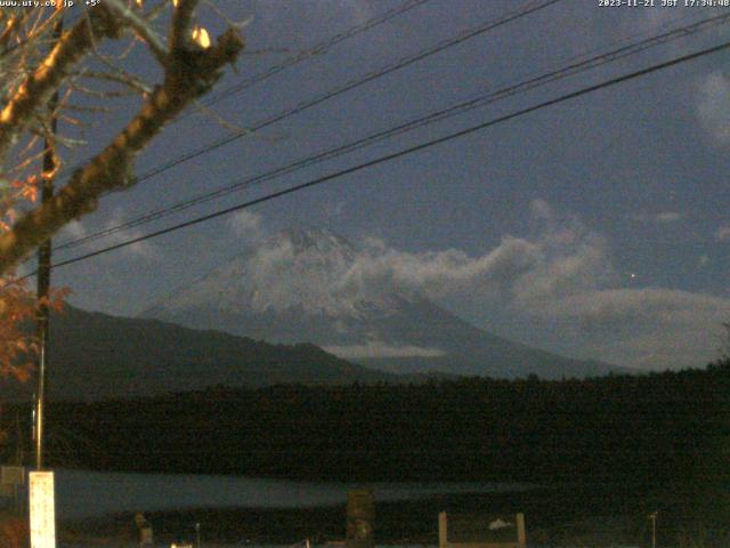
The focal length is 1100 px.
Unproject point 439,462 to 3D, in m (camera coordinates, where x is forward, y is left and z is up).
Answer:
(54.09, -3.68, -9.30)

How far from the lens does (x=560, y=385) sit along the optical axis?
53.8 metres

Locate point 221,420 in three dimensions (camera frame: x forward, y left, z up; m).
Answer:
(64.81, 8.45, -8.66)

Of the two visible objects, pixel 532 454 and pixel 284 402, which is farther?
pixel 284 402

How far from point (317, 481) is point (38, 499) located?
149ft

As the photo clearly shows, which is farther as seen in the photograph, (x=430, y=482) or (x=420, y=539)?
(x=430, y=482)

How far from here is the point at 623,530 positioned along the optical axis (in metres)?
27.5

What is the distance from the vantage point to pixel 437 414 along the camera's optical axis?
57625mm

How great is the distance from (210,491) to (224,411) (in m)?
17.2

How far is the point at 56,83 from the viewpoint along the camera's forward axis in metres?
6.31

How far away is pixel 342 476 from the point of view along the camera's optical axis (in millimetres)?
55344

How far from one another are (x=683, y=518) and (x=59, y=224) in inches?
1116

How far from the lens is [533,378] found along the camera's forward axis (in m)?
55.5

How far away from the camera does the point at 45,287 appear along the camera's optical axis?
63.8 ft

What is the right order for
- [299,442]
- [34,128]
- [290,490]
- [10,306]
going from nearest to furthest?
1. [34,128]
2. [10,306]
3. [290,490]
4. [299,442]

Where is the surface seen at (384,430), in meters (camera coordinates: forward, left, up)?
(58.78, -1.07, -8.40)

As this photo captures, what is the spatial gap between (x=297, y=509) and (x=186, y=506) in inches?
171

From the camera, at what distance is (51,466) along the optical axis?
142 ft

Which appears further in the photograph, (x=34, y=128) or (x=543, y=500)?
(x=543, y=500)

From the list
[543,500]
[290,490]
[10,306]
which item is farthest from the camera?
[290,490]

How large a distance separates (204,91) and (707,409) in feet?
143

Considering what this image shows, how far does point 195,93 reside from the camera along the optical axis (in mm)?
5410

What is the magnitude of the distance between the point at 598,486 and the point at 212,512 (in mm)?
15671
